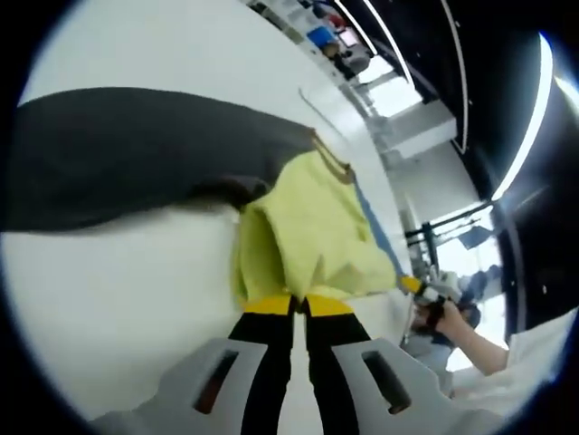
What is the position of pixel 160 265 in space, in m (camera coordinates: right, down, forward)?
(-0.078, 0.030, 0.086)

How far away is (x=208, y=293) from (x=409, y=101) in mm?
5941

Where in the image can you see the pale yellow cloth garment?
[312, 236]

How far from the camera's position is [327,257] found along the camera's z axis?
0.153m

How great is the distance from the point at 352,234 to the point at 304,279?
20.2 centimetres

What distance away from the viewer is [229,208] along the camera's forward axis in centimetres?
14.1

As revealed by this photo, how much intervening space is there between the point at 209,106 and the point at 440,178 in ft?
16.918

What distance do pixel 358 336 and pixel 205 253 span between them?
0.101 meters

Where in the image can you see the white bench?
(118, 308)

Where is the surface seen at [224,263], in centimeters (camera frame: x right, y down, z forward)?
(-5.0, 3.4, 12.2)

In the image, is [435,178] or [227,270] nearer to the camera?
[227,270]

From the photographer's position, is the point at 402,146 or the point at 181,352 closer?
the point at 181,352

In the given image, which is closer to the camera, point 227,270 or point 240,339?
point 240,339

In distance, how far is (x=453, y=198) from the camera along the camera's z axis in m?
3.439

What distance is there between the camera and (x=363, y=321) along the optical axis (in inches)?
9.65

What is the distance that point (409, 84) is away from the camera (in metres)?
4.035

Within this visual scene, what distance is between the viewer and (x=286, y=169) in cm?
21.0

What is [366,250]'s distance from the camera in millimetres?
267

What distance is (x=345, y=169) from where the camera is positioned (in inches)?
14.77

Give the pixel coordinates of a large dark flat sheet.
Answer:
(136,149)
